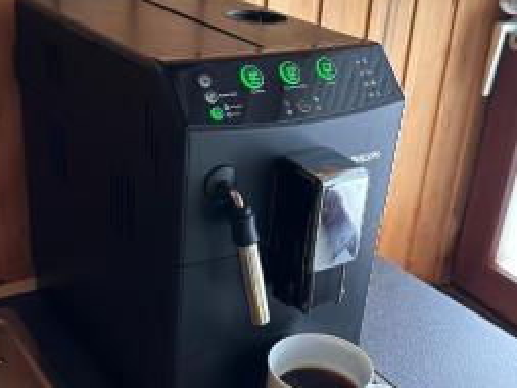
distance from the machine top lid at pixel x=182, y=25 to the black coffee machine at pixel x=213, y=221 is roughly 18.3 centimeters
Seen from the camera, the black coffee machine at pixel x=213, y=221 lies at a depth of 76.0 centimeters.
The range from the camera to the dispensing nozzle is 73.9 centimeters.
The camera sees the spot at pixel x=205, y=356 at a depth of 81.3 centimeters.
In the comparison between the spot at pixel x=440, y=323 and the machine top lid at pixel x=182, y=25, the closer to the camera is the machine top lid at pixel x=182, y=25.
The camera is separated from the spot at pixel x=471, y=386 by 95.9 centimeters.
